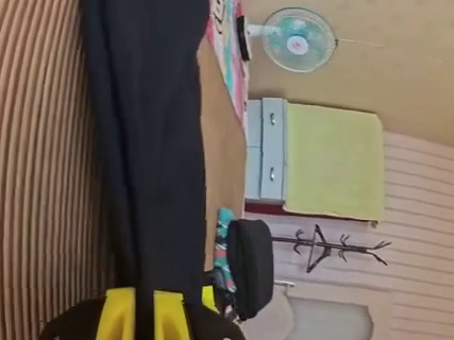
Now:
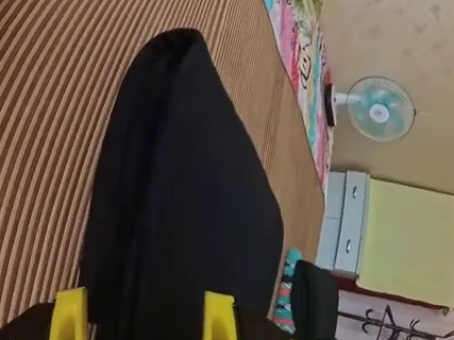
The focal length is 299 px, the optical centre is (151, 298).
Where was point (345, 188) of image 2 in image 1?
[262, 115]
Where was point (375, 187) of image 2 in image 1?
[293, 110]
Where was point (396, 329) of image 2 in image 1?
[327, 246]
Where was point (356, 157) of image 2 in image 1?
[272, 84]
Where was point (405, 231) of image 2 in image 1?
[327, 152]
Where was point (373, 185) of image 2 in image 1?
[291, 109]
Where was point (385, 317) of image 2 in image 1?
[315, 236]
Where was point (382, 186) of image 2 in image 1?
[299, 109]
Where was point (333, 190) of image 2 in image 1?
[251, 121]
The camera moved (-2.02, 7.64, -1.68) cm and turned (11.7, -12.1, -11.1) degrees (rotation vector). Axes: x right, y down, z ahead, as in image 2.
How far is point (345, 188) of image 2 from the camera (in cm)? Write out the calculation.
Same point in image 1: (262, 115)
Lens distortion: too large to triangulate
Estimated depth ≈ 191.6 cm
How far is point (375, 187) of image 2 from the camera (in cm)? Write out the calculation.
Same point in image 1: (293, 110)
Lens distortion: too large to triangulate
Estimated depth ≈ 185.1 cm
